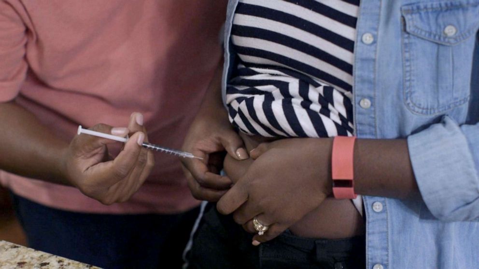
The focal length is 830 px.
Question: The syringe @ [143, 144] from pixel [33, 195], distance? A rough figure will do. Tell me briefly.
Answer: Close to 24 cm.

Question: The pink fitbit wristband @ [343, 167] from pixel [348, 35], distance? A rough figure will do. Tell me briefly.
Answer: Close to 13 cm.

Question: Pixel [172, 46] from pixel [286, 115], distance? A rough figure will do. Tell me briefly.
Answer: Close to 24 cm.

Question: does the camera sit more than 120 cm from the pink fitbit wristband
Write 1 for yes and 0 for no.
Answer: 0

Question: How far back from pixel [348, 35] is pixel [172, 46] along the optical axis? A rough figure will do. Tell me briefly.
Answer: Something like 21 cm.

